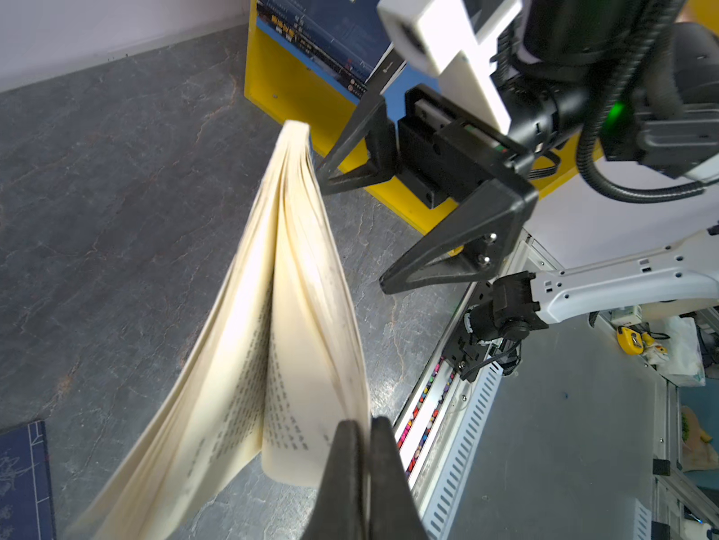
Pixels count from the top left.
camera-to-point at [479, 157] distance (cm):
16
the point at [530, 236] or the point at [148, 150] nearer camera:
point at [148, 150]
farther from lens, the point at [495, 492] or the point at [449, 116]:
point at [495, 492]
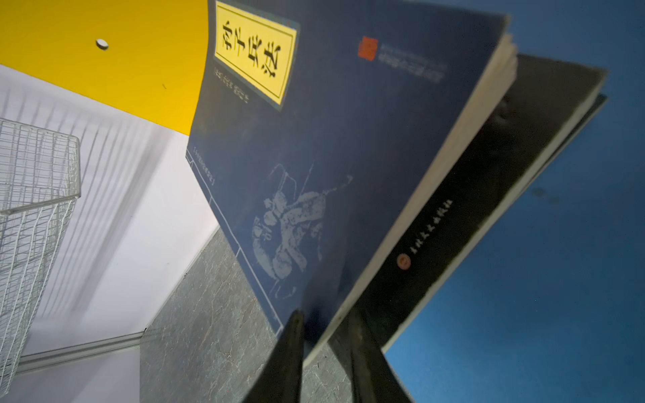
camera-to-point at [469, 198] distance (cm):
9
the point at [557, 372] or the point at [252, 94] nearer camera:
point at [557, 372]
farther from lens, the point at [589, 88] or the point at [104, 299]:
point at [104, 299]
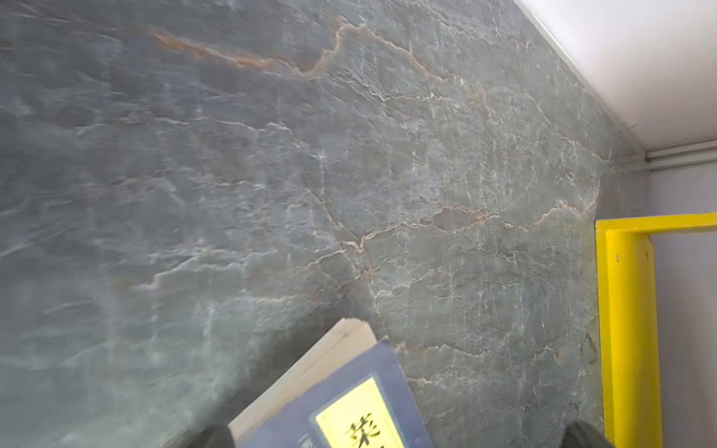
camera-to-point at [176, 423] distance (cm):
16
the point at [655, 368] or the point at [444, 8] nearer camera:
point at [444, 8]
farther from lens, the point at [96, 103] or the point at [376, 334]:
point at [376, 334]
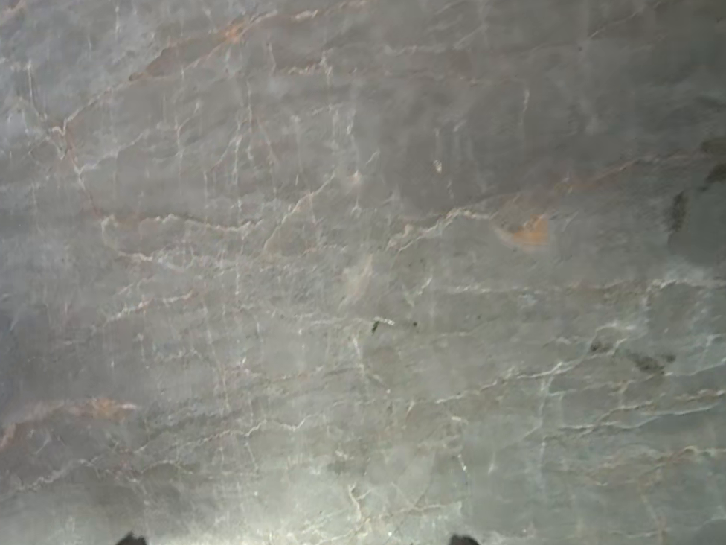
camera-to-point at [38, 455] distance (cm):
28
